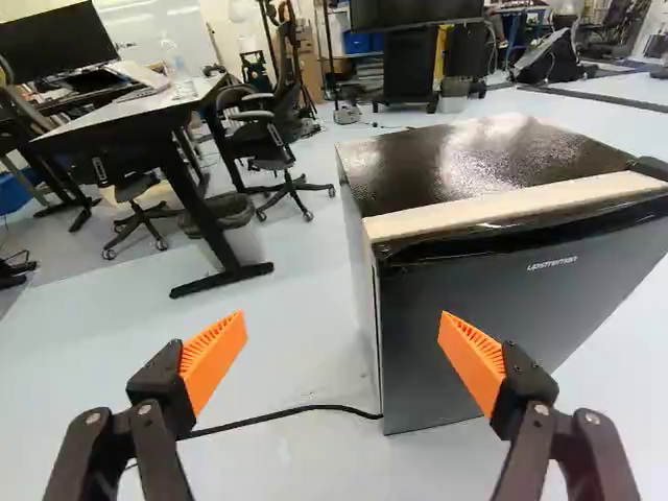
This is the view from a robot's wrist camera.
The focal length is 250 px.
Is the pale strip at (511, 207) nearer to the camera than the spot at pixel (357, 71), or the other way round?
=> The pale strip at (511, 207).
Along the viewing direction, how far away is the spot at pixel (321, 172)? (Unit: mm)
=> About 2289 mm.
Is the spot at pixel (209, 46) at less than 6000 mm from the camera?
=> Yes.
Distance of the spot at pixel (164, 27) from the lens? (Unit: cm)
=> About 260.1 cm.
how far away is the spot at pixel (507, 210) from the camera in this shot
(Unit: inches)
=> About 12.5 in.
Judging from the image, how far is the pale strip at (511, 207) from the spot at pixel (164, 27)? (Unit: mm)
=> About 4010 mm.
